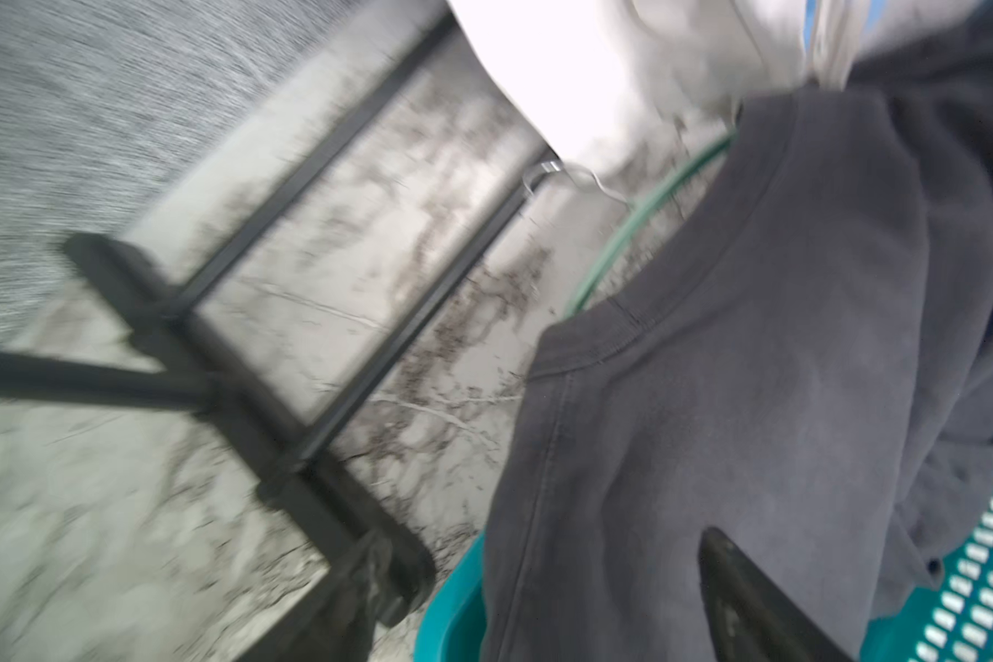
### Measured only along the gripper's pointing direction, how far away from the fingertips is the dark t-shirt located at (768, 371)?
2.4 inches

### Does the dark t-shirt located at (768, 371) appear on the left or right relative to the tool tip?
right

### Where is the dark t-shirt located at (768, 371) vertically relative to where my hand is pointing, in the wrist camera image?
up: 0.4 inches

